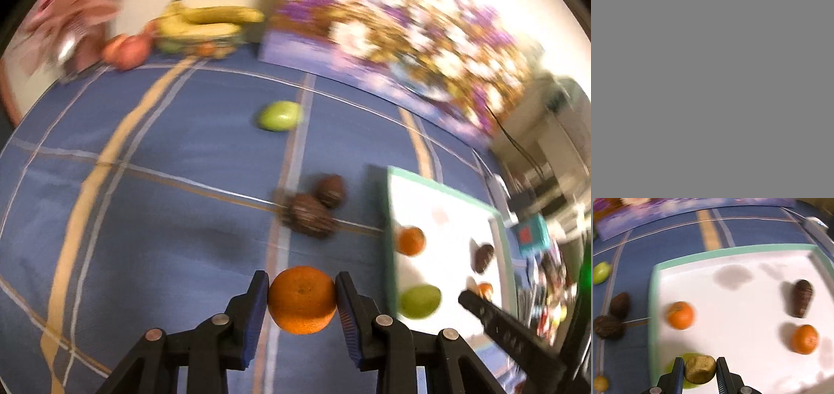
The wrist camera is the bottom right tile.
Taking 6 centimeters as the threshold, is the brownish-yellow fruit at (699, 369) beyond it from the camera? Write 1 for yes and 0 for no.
1
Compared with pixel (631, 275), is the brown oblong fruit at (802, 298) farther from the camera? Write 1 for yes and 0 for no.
0
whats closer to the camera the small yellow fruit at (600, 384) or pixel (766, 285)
The small yellow fruit at (600, 384)
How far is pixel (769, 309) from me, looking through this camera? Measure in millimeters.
199 millimeters
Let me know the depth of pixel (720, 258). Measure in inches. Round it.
9 inches
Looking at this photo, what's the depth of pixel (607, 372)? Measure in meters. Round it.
0.16 meters
